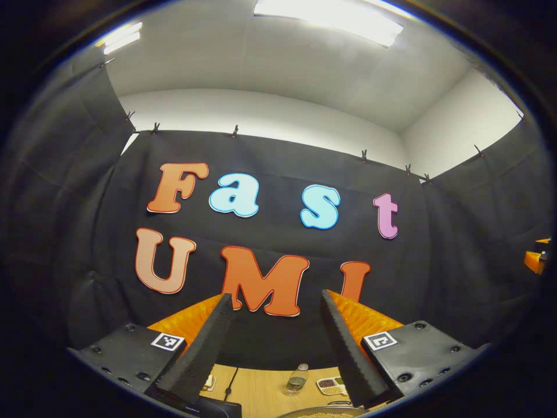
Along the viewing direction, how far away is the spot at pixel (174, 178), in centimetres? Digits only.
Answer:
74.7
Is the spot at pixel (314, 292) nearer the camera than the spot at pixel (378, 190), or is it the reverse?
Answer:
spot at pixel (314, 292)
how far is it the spot at pixel (378, 190) to the spot at pixel (314, 292)
[centimetres] Digits only.
Answer:
70.6
distance camera the spot at pixel (359, 267)
[centimetres] Digits only.
Answer:
73.9
What's the distance to the spot at pixel (166, 169) from the camera position, in centimetres? Digits only.
Answer:
75.9
camera to the spot at pixel (394, 325) distance pls
[centimetres] Digits only.
Answer:
7.3
Please report the distance between the lens and the spot at pixel (205, 212). [centimetres] Digits only.
Answer:
71.9
How far is the spot at pixel (394, 325) to the spot at pixel (359, 267), in centimetres? Digits only.
Answer:
76.1
